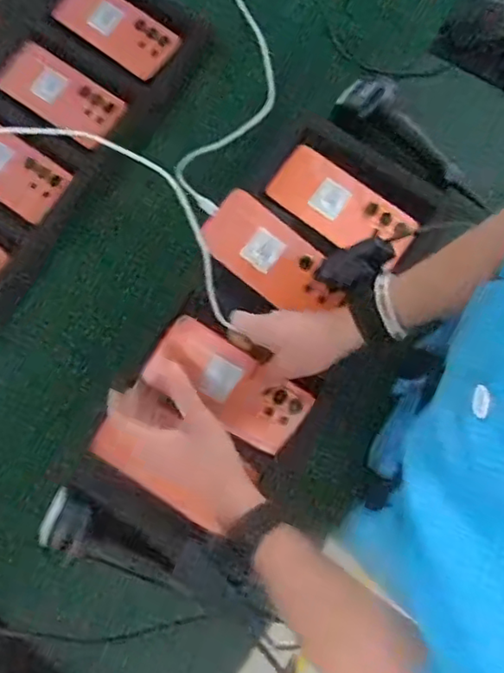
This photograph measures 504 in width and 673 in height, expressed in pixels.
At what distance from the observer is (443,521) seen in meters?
0.363

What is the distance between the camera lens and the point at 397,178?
668 millimetres

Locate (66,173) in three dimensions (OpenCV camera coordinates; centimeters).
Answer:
(-22.7, -20.2, 72.0)

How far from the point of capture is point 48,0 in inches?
28.31

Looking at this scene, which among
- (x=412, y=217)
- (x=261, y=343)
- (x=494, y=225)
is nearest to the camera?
(x=494, y=225)

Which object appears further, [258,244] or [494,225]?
[258,244]

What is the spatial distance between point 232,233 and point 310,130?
0.155m

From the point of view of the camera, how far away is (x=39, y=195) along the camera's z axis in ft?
2.361

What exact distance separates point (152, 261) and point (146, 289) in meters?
0.037

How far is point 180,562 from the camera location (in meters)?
0.641

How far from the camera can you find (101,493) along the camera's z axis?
2.104ft

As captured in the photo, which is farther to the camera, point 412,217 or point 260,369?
point 412,217

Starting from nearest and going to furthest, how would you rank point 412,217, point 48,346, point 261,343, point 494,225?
point 494,225 < point 261,343 < point 412,217 < point 48,346

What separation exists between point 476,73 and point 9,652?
86.2 cm

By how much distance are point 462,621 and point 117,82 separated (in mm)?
699

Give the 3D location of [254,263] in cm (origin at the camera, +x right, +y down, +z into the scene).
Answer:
(0.3, -8.2, 65.0)

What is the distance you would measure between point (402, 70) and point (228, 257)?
1.129ft

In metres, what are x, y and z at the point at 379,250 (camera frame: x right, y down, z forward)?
(0.117, -0.079, 0.531)

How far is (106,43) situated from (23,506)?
1.894ft

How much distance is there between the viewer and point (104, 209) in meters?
0.736

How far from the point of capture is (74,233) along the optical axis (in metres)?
0.737

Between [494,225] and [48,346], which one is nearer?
[494,225]

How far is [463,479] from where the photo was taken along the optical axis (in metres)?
0.354
